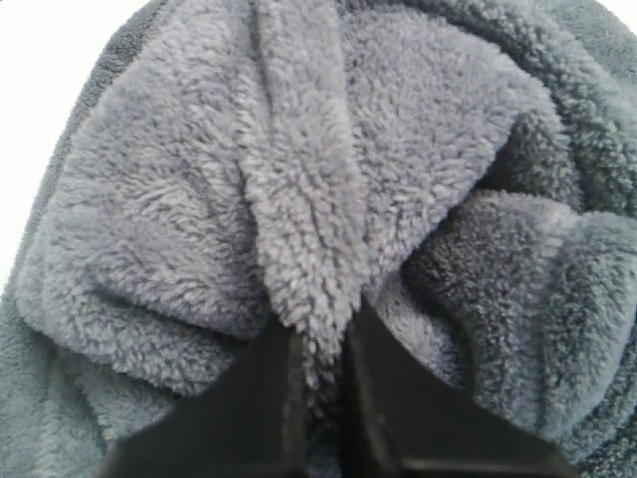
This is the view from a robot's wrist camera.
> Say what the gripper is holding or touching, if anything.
The gripper appears to be touching a fluffy grey cloth.
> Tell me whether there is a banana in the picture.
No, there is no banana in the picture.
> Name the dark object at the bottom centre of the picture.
The gripper's fingers
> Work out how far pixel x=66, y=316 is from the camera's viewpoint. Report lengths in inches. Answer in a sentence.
Pixel x=66, y=316 sits about 4 inches away.
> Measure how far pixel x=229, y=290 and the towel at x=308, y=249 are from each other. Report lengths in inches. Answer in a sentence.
The distance is about 1 inch.
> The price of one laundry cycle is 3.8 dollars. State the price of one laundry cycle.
One laundry cycle costs 3.8 dollars.
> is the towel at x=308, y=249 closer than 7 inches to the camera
yes
